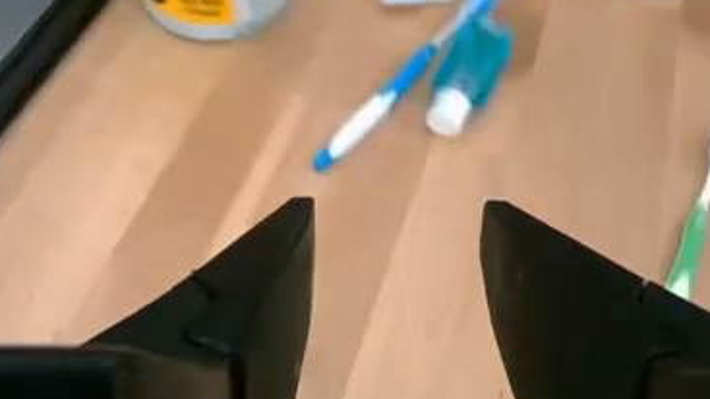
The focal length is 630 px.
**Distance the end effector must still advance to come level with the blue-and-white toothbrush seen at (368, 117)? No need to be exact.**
The fingertips would come level with the blue-and-white toothbrush seen at (368, 117) after a forward move of 26 cm.

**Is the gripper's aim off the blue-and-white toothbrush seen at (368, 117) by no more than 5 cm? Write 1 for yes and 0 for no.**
0

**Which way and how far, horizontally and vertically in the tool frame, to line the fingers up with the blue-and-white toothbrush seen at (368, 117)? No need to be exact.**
To center the blue-and-white toothbrush seen at (368, 117) on the tool axis, the gripper moves 1 cm right and 8 cm down.

